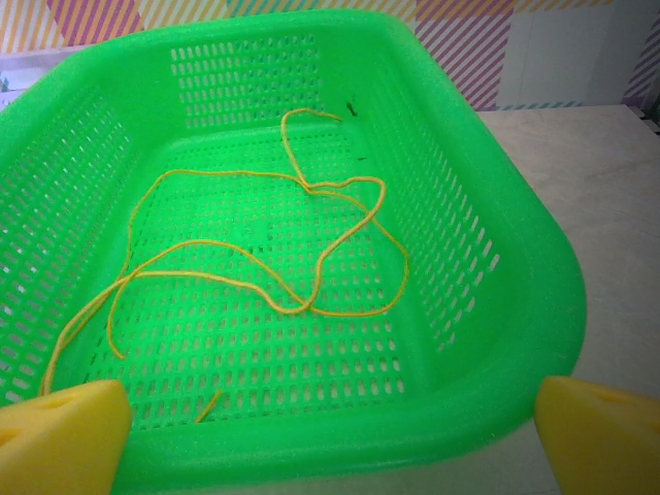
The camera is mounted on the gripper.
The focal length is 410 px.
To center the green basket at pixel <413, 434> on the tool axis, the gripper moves 2 centimetres to the right and 1 centimetre down.
